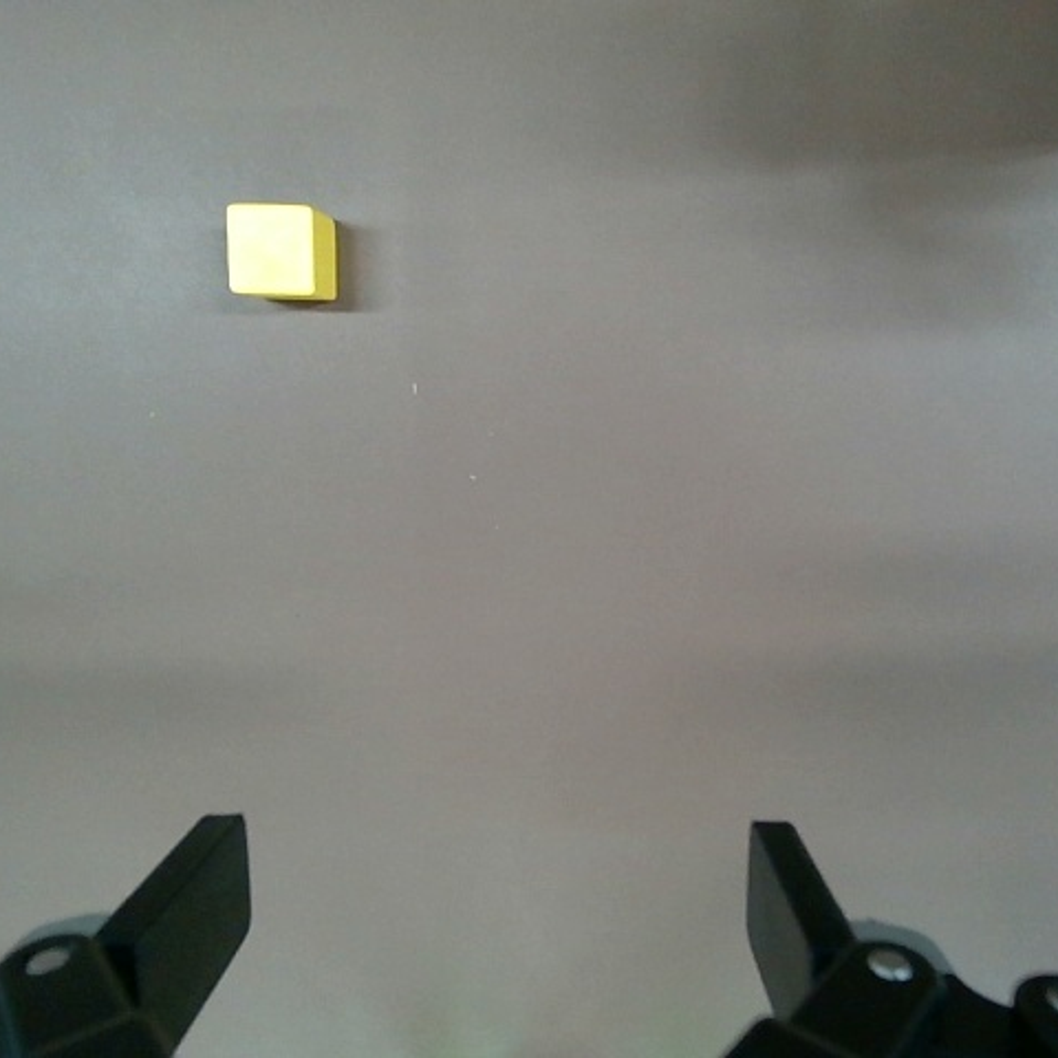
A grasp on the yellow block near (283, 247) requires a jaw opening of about sixty-four millimetres.
